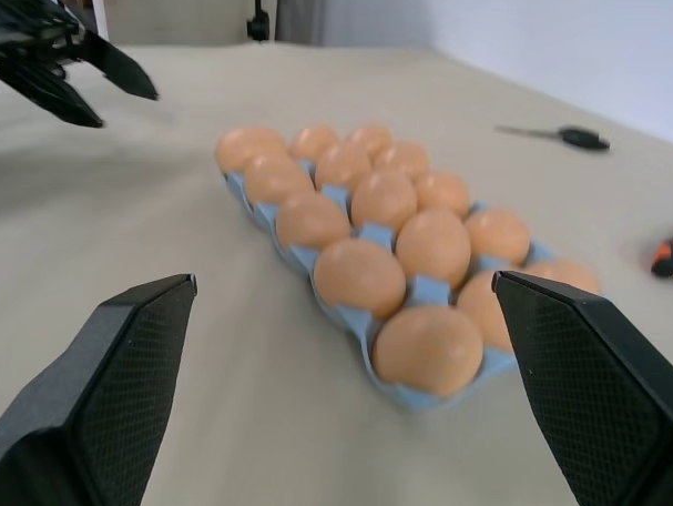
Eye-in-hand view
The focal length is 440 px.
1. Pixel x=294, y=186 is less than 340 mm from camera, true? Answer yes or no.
yes
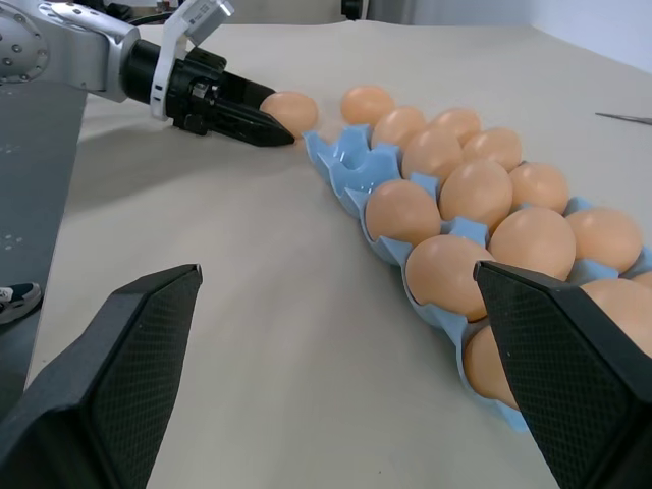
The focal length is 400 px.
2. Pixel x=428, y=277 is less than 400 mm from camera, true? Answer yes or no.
yes
